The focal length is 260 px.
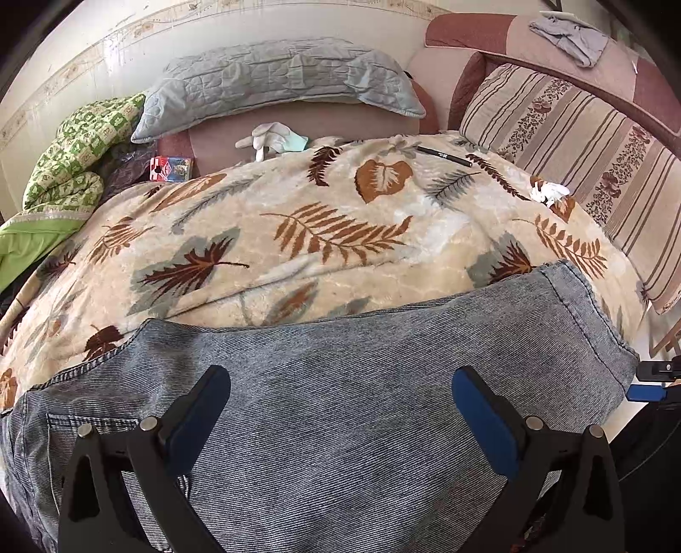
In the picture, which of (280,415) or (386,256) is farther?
(386,256)

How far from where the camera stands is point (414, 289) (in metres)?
0.228

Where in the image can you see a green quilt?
(64, 169)

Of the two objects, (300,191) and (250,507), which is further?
(300,191)

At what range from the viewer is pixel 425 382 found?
0.491ft

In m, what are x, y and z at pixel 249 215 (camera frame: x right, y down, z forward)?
(-0.122, -0.104, 0.329)

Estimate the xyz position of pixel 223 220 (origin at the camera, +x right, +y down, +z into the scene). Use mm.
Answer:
(-160, -99, 324)

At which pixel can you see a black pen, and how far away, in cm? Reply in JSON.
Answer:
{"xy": [445, 155], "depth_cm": 48.2}

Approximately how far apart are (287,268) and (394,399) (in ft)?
0.486

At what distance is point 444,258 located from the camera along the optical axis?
242 mm

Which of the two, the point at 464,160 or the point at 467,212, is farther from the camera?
the point at 464,160

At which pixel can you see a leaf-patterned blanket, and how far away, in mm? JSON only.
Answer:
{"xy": [323, 238], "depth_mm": 290}

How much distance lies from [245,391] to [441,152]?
620 mm

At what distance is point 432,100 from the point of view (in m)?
0.668

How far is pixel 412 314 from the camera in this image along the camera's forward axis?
0.186 m

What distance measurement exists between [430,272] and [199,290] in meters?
0.221

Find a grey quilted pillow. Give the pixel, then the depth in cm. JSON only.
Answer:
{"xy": [277, 81], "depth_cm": 39.5}

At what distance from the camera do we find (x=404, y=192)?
369mm

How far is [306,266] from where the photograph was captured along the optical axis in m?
0.241

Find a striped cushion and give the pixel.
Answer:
(587,161)

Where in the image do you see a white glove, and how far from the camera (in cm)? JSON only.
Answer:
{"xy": [272, 136], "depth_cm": 51.1}

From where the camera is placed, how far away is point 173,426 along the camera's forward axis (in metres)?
0.064

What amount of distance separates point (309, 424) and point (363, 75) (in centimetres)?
64.5
